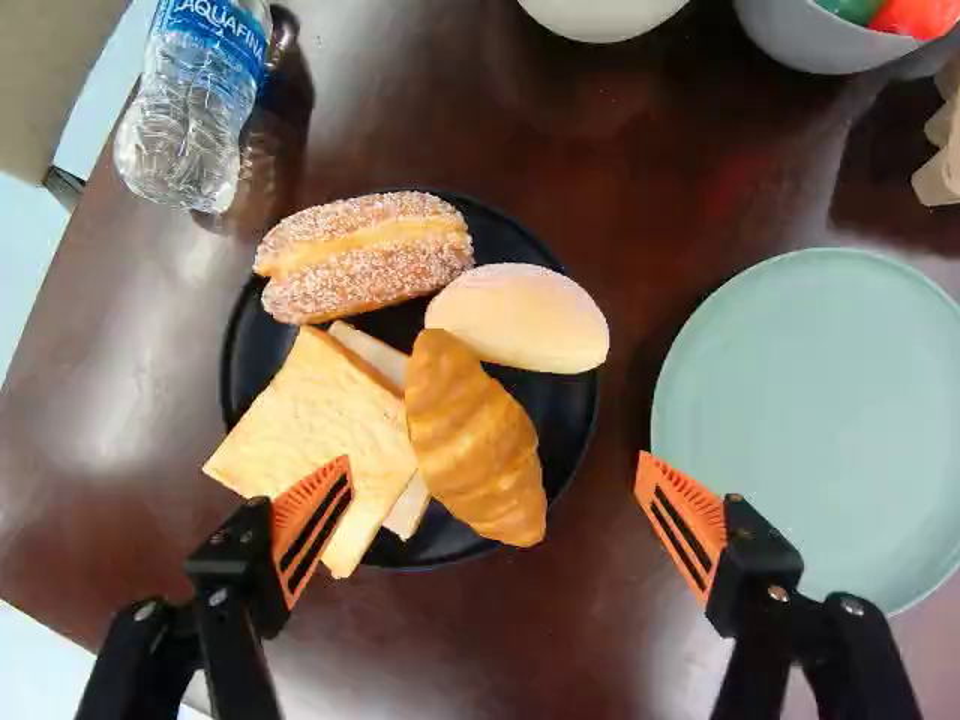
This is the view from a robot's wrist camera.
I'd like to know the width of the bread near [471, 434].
6.7 centimeters
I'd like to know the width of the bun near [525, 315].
5.8 centimeters
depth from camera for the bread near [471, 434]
18.4 centimeters
